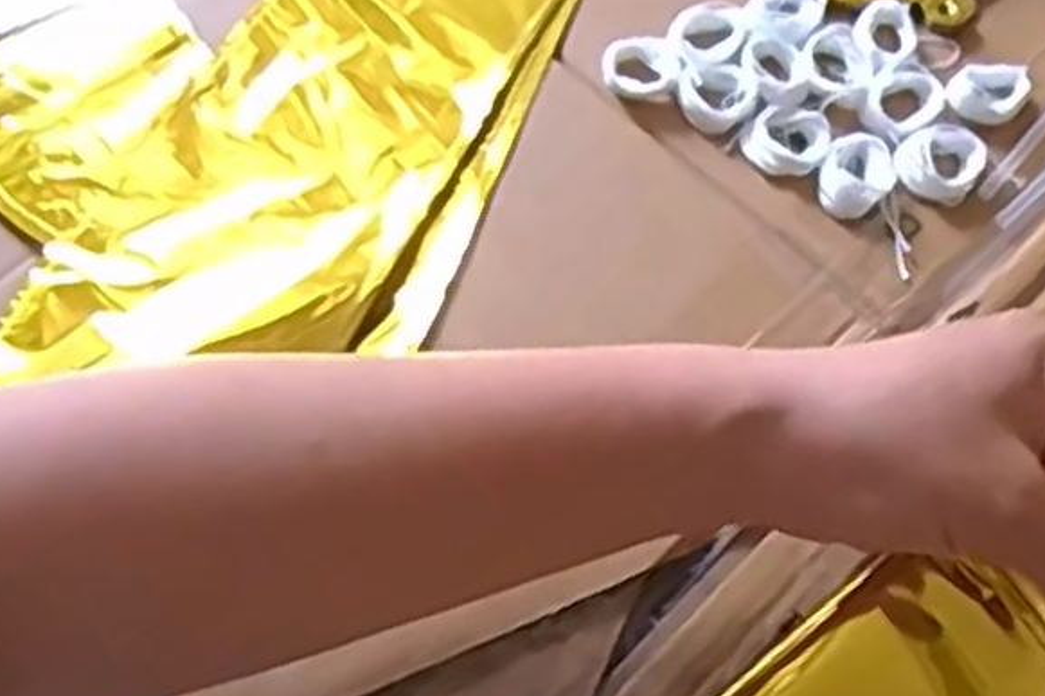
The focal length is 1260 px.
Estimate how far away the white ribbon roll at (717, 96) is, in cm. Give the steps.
Opposite edges: (675, 96), (759, 97)
True size ≈ 3.0 cm
Size in the image = √((759 − 675)² + (97 − 96)²) = 84 px
Depth = focal length × true size ÷ size in the image = 1260 × 3.0 ÷ 84 = 45.0 cm
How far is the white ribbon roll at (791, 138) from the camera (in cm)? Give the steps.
Opposite edges: (737, 142), (832, 142)
True size ≈ 3.4 cm
Size in the image = 832 − 737 = 95 px
Depth = focal length × true size ÷ size in the image = 1260 × 3.4 ÷ 95 = 45.1 cm
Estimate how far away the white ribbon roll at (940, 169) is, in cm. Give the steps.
Opposite edges: (892, 161), (989, 161)
True size ≈ 3.4 cm
Size in the image = 989 − 892 = 97 px
Depth = focal length × true size ÷ size in the image = 1260 × 3.4 ÷ 97 = 44.2 cm
